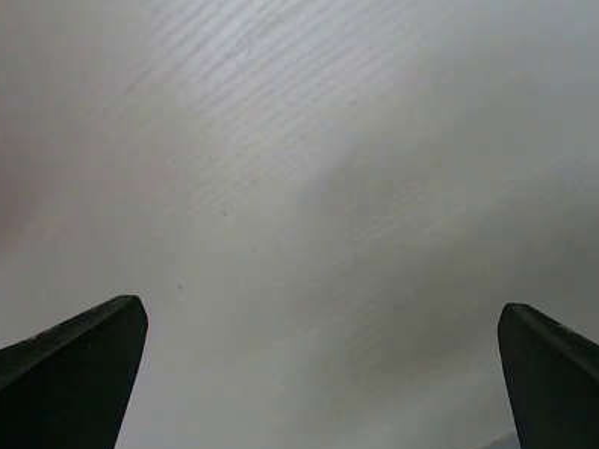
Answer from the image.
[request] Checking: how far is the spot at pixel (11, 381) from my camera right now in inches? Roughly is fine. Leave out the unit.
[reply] 4
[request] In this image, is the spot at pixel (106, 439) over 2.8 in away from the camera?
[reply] yes
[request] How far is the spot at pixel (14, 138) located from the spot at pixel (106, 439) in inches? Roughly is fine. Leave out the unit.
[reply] 7
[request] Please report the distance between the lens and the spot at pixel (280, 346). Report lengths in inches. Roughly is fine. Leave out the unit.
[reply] 10
